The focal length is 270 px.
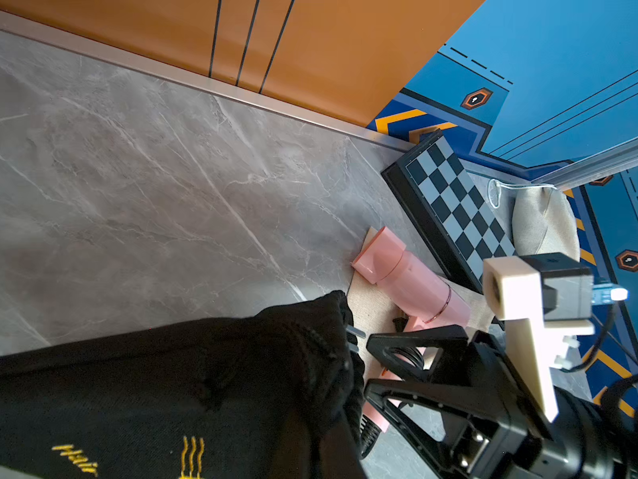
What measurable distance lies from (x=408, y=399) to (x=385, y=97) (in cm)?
41.2

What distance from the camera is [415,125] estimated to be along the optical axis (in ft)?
1.68

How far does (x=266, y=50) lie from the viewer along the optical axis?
1.143 feet

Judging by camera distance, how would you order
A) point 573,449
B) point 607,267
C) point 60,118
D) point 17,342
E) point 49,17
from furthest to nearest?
point 607,267 > point 49,17 > point 60,118 > point 17,342 > point 573,449

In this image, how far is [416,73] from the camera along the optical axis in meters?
0.40

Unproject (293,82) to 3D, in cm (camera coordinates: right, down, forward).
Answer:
(-3.9, -22.1, 39.9)

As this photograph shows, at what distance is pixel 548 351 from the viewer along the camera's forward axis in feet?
0.55

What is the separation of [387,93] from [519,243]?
0.41 m

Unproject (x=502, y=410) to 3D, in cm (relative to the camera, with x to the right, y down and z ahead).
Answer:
(10.6, 9.2, 15.7)

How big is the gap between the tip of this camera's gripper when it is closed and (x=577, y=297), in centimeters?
15.7

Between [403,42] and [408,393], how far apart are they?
0.38 m

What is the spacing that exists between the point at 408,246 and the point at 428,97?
234 millimetres

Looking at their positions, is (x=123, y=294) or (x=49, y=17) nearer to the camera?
(x=123, y=294)

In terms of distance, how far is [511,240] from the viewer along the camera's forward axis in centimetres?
59.7

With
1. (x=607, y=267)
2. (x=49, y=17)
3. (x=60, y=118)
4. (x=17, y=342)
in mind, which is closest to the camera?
(x=17, y=342)

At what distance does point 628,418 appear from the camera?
0.18m

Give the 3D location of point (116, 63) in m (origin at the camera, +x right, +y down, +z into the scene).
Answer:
(-0.240, -0.196, 0.312)

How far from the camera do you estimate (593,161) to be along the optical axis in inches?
25.47

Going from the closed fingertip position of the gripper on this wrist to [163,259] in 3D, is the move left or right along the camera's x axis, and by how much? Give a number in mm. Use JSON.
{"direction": "left", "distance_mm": 162}

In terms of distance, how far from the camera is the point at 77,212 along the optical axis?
25.7 centimetres

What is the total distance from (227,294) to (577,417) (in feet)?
0.99

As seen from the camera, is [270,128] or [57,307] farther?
[270,128]

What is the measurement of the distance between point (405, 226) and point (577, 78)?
345 millimetres

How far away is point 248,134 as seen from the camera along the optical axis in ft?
1.19

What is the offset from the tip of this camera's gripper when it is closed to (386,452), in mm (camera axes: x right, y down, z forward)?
(85, 202, 246)

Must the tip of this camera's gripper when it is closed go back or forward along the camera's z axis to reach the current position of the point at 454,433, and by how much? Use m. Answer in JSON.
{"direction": "forward", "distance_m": 0.079}

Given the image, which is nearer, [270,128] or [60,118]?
[60,118]
